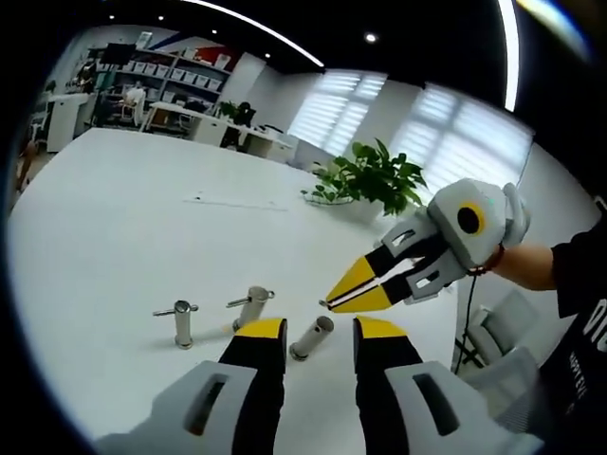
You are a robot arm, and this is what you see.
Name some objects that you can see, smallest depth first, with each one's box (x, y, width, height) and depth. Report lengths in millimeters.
silver metal cylinder: [232, 286, 42, 46], 169 mm
silver metal cylinder: [289, 316, 45, 45], 176 mm
green potted plant: [302, 138, 124, 84], 763 mm
white desk: [139, 101, 152, 56], 3275 mm
white window blind: [288, 71, 98, 84], 3461 mm
white storage box: [208, 79, 13, 12], 3467 mm

